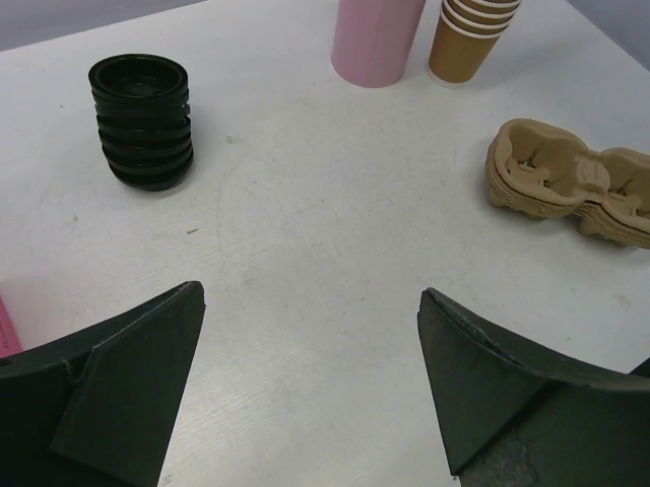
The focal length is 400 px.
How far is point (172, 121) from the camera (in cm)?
38.8
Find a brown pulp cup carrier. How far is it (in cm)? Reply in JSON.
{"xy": [544, 175], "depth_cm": 46.5}
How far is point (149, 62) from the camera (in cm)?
40.9
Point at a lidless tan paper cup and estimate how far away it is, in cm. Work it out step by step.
Position in the image: (459, 51)
Endpoints: (434, 41), (482, 61)
Size in the image = √((482 - 434)² + (61 - 41)²) = 52 px
True size ≈ 6.8 cm
Distance from the camera = focal length × true size / size in the image = 400 × 6.8 / 52 = 52.3 cm
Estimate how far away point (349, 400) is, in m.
0.366
